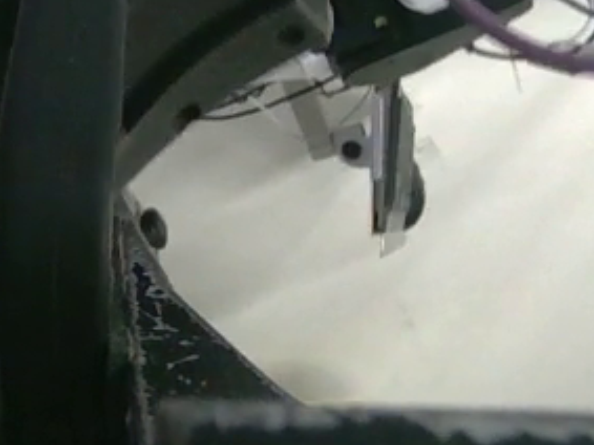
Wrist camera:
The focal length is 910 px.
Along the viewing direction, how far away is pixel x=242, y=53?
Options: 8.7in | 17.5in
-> 8.7in
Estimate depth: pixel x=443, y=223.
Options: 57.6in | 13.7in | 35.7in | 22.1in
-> 57.6in
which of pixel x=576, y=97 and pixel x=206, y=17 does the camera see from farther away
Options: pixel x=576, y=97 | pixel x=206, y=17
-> pixel x=576, y=97
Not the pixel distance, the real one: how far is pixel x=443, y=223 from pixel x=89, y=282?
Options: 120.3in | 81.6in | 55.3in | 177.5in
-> 55.3in
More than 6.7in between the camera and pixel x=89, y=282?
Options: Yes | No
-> No
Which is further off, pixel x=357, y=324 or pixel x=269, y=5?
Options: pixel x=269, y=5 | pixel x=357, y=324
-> pixel x=357, y=324
